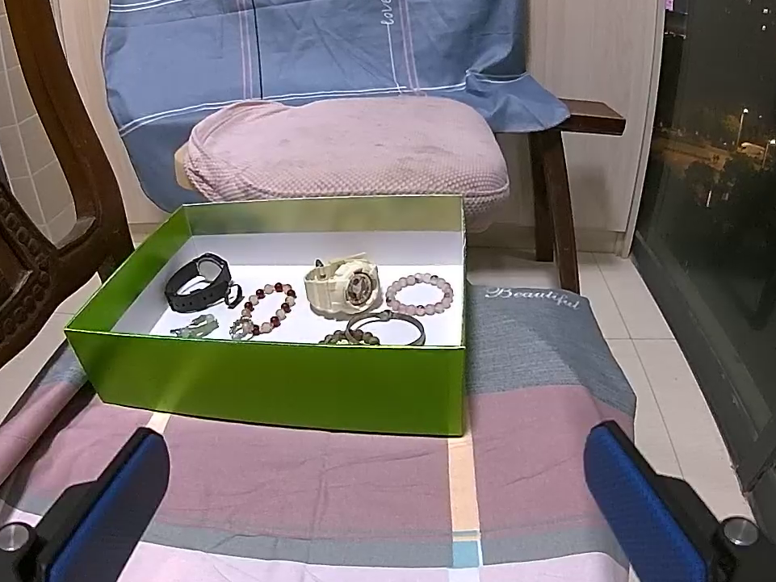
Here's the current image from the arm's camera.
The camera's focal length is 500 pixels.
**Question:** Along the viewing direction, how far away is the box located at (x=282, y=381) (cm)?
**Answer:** 29.0

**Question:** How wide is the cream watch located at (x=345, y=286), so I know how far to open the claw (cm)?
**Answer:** 6.1

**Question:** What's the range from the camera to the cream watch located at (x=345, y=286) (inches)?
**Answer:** 15.4

